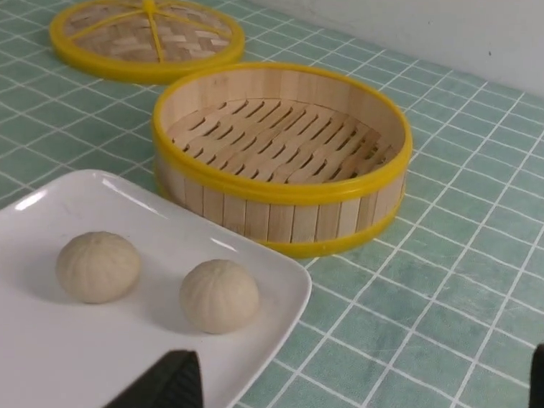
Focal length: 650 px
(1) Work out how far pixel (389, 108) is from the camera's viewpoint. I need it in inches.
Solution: ~24.3 in
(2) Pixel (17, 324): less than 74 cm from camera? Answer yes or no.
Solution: yes
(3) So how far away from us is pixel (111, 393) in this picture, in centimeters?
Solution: ~40.4 cm
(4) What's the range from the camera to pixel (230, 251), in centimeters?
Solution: ~50.5 cm
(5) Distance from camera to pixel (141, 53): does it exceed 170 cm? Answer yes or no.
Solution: no
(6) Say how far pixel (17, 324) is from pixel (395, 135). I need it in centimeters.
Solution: ~34.8 cm
